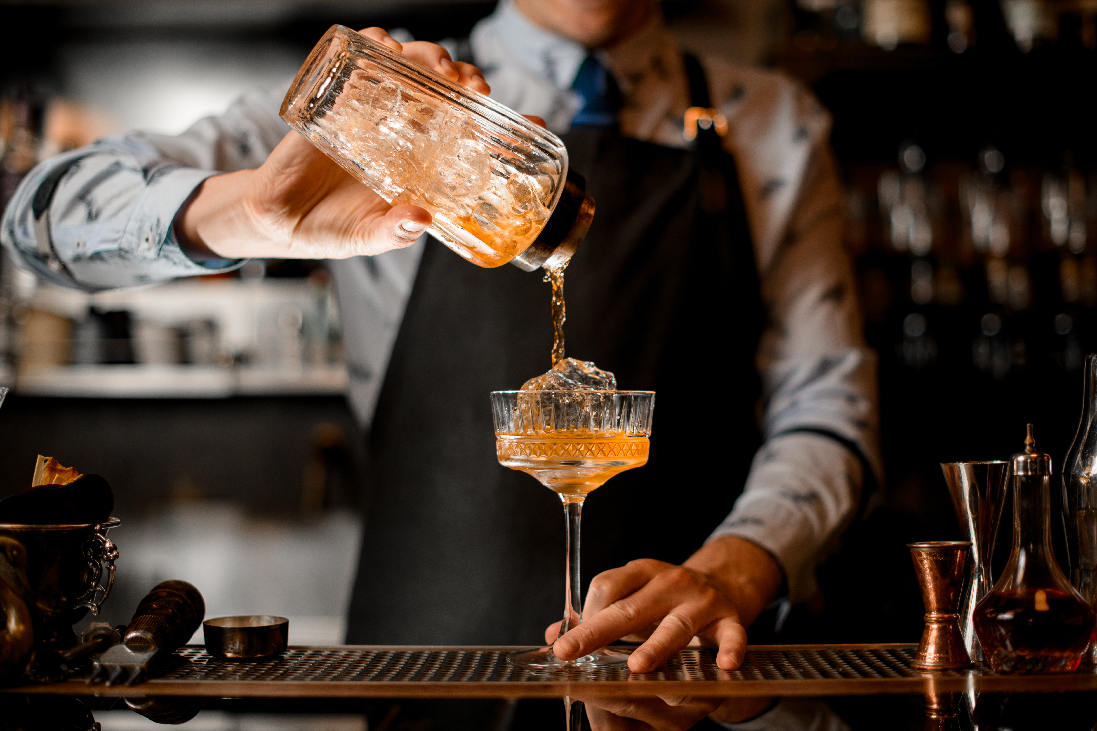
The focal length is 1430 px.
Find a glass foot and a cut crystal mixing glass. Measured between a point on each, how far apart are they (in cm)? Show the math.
Glass foot: at (565, 664), depth ≈ 84.9 cm
Cut crystal mixing glass: at (441, 152), depth ≈ 84.0 cm
Difference in the image plane ≈ 31.2 cm
Depth difference = 84.9 − 84.0 = 0.9 cm
Straight-line distance = √(difference in the image plane² + depth difference²) = √(31.2² + 0.9²) = 31.2 cm
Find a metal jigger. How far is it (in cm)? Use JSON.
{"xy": [976, 529], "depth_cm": 85.3}
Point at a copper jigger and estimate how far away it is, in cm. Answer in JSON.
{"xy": [940, 603], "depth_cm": 83.0}
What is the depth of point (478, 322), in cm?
127.7
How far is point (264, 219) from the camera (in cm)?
94.6
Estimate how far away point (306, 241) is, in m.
0.954
